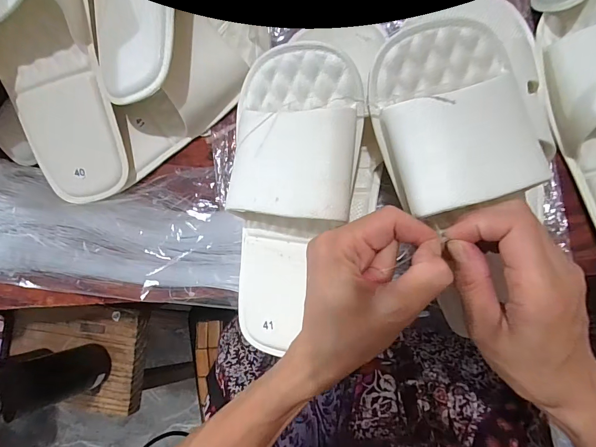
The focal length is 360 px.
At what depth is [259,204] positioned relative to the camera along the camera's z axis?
0.810ft

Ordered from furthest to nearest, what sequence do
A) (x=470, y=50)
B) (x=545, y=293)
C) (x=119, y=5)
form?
(x=119, y=5), (x=470, y=50), (x=545, y=293)

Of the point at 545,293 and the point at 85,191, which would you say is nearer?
the point at 545,293

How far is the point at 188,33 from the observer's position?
1.041ft

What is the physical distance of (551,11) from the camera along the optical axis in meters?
0.30

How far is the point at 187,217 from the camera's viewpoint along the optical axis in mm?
341

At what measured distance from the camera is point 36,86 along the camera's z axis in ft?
1.07

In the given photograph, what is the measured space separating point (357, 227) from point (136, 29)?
237 millimetres

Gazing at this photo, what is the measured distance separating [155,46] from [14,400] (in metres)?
0.42

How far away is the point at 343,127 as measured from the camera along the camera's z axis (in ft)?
0.78

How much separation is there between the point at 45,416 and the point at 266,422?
1.36m

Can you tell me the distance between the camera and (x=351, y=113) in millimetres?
239

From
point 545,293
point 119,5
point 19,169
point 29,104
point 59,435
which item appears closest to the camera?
point 545,293

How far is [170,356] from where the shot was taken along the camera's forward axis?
3.511ft

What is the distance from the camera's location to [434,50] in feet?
0.78

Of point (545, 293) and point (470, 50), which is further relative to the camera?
point (470, 50)

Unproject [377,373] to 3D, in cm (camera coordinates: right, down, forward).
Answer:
(8.4, 15.8, 38.4)

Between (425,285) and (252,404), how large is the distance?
139mm

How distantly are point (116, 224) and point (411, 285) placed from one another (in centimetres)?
28.4

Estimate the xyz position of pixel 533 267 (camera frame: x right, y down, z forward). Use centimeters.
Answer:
(12.2, 2.3, 19.1)

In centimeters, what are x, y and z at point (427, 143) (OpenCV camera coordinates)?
(8.0, -4.9, 22.6)

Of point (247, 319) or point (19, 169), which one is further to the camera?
point (19, 169)

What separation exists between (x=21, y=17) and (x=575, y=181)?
19.23 inches
